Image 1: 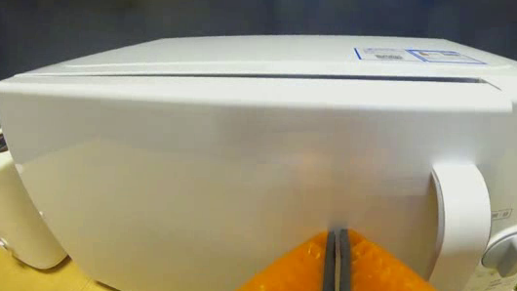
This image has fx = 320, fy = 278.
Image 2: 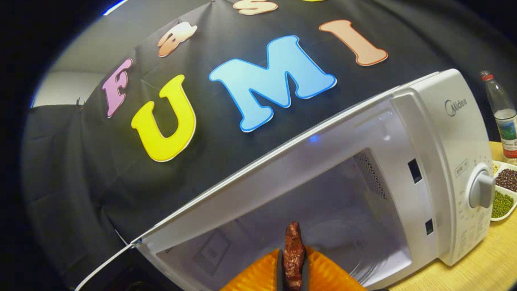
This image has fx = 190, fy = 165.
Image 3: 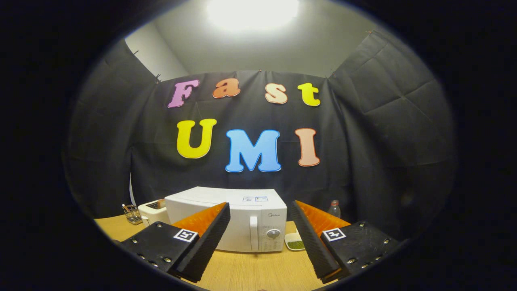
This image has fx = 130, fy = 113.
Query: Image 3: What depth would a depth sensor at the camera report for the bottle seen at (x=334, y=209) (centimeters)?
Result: 36.9
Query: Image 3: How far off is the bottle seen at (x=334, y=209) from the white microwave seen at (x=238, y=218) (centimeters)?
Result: 32.4
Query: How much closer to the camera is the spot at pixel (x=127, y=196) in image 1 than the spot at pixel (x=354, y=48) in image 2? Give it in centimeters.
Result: 34.6
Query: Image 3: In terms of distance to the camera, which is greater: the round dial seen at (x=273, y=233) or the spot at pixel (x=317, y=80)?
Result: spot at pixel (x=317, y=80)
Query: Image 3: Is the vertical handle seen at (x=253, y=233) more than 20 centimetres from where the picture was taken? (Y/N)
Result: Y
